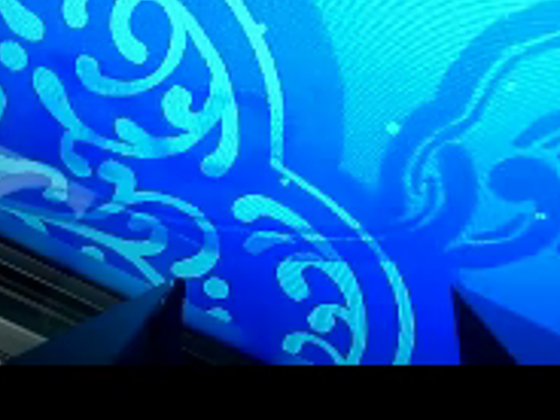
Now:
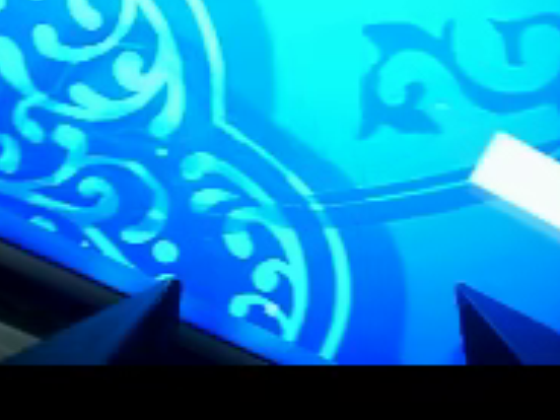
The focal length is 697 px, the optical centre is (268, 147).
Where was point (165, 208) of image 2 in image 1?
[217, 247]
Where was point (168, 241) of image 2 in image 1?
[220, 279]
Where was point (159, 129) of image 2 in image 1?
[212, 169]
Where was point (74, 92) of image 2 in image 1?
[120, 128]
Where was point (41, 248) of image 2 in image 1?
[95, 271]
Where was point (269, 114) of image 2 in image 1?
[333, 163]
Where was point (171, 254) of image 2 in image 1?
[223, 290]
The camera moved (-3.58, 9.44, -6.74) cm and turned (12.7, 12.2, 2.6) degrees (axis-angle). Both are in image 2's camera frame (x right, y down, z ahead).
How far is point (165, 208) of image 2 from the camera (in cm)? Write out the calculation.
Match in image 1: (217, 247)
Lens distortion: small
With the camera's turn undone = (217, 247) rotated by (-12.7, -12.2, -2.6) degrees = (63, 427)
Disparity in y = 427 − 208 = 219 px
Pixels from centre = 427 − 147 = 280 px
Depth = (focal length × move down − pixels from centre × move ahead) / disparity = (697 × 9.44 − 280 × (-6.74)) / 219 = (6579.68 − (-1887.2)) / 219 = 8466.88 / 219 = 38.7 cm
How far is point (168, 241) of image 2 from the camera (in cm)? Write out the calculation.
Match in image 1: (220, 279)
Lens distortion: small
With the camera's turn undone = (220, 279) rotated by (-12.7, -12.2, -2.6) degrees = (67, 464)
Disparity in y = 464 − 241 = 223 px
Pixels from centre = 464 − 147 = 317 px
Depth = (focal length × move down − pixels from centre × move ahead) / disparity = (697 × 9.44 − 317 × (-6.74)) / 223 = (6579.68 − (-2136.58)) / 223 = 8716.26 / 223 = 39.1 cm
